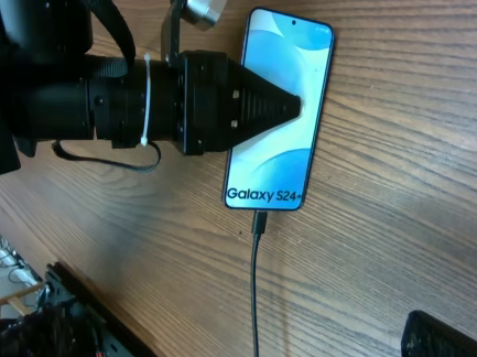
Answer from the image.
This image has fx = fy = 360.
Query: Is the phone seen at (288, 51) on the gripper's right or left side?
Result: right
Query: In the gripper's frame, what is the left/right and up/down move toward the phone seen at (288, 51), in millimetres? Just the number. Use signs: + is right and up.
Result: [38, 59]
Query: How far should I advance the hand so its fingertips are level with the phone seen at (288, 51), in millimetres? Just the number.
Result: 238
